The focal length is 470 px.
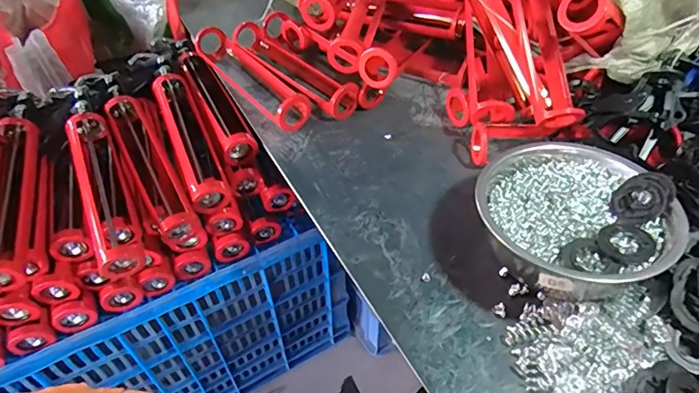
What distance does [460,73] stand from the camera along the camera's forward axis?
683 mm

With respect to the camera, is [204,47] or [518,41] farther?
[204,47]

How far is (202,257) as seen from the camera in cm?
70.1

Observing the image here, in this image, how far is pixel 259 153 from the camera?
70.7 centimetres

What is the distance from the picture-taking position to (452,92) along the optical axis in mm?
644

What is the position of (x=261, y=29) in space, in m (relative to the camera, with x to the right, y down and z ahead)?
(-0.146, -0.279, 0.778)

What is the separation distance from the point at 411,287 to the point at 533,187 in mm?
174

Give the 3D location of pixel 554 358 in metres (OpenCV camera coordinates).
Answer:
(0.183, 0.144, 0.416)

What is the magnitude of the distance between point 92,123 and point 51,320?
0.280 meters

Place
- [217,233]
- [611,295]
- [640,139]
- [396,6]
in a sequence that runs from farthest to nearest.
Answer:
1. [396,6]
2. [217,233]
3. [640,139]
4. [611,295]

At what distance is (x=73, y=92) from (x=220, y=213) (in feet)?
0.975

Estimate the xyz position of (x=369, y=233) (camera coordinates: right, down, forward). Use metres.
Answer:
(0.022, 0.042, 0.531)

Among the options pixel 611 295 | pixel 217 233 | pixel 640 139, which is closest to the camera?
pixel 611 295

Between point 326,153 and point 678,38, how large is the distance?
0.468 meters

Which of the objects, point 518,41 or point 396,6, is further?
point 396,6

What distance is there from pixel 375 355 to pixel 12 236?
0.706 metres

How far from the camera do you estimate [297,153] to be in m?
0.630

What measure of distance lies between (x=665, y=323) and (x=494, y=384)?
0.535 ft

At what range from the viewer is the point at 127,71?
76.3 centimetres

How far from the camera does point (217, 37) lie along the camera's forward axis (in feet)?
2.485

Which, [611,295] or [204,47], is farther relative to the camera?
[204,47]

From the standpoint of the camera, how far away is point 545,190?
0.507 metres

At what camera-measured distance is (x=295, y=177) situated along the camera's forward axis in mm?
596
